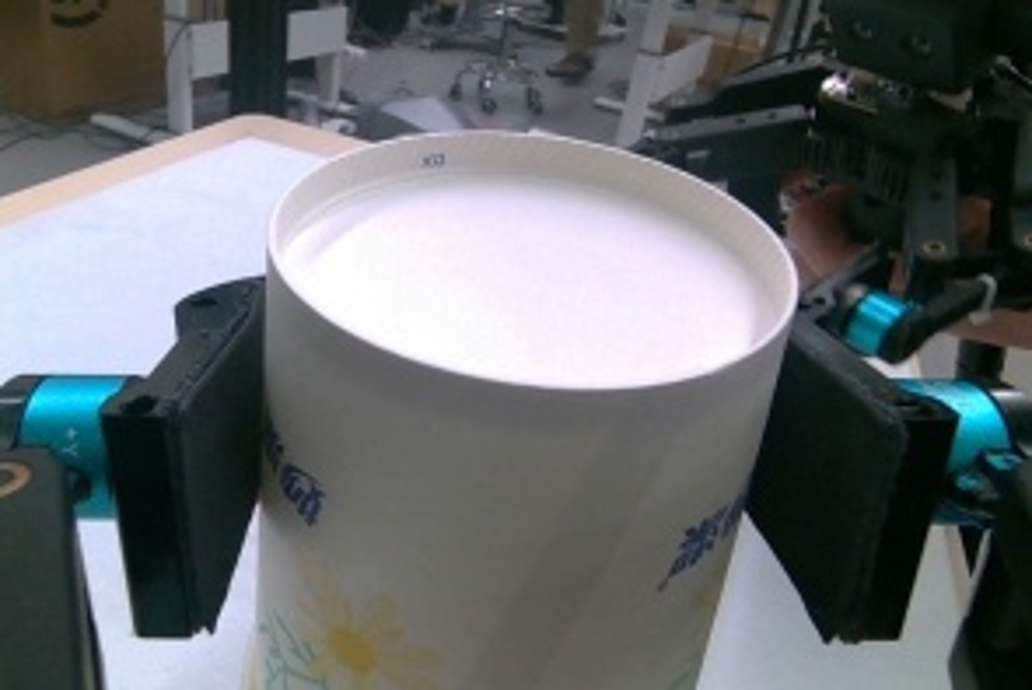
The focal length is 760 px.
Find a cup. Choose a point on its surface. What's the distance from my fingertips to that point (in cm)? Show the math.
Where the fingertips would meet: at (488, 376), depth ≈ 11.4 cm
Cup: at (529, 306), depth ≈ 8.2 cm
Forward = object depth − fingertip depth = 8.2 − 11.4 = -3.2 cm
Right of the fingertips ≈ 0.2 cm
Down from the fingertips ≈ -1.0 cm
Total distance = √(forward² + right² + down²) = √((-3.2)² + 0.2² + (-1.0)²) = 3.4 cm
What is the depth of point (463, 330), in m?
0.078
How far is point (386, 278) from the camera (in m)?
0.084
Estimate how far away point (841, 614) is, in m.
0.078
